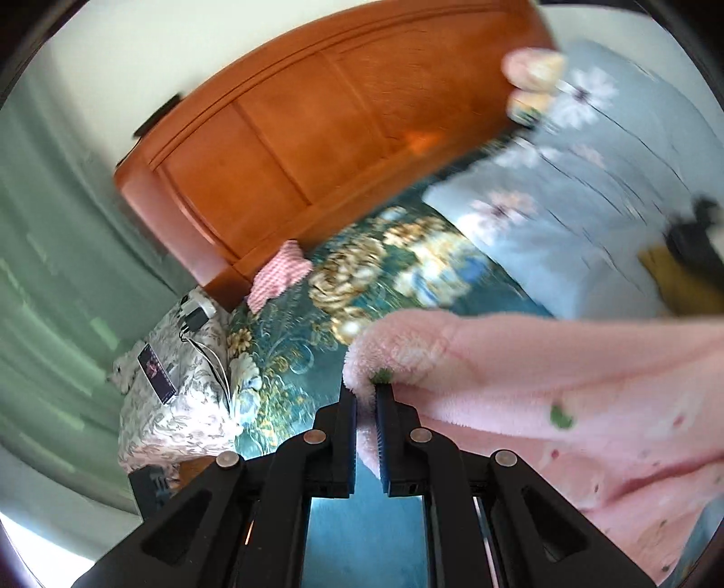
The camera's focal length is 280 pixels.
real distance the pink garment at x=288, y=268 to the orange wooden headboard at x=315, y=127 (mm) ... 402
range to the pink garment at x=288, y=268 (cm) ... 76
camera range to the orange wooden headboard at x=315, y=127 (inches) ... 24
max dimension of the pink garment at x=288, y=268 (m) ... 0.20
